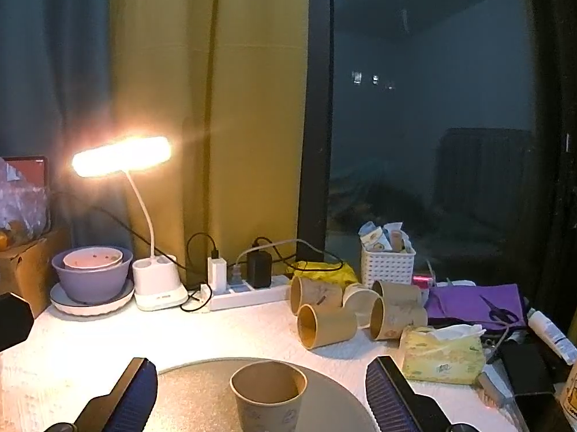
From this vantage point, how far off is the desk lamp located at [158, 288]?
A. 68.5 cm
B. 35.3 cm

A

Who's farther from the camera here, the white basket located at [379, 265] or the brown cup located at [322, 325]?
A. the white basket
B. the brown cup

A

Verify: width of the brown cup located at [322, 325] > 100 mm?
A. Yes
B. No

B

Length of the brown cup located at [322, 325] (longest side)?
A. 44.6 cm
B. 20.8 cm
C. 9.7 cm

C

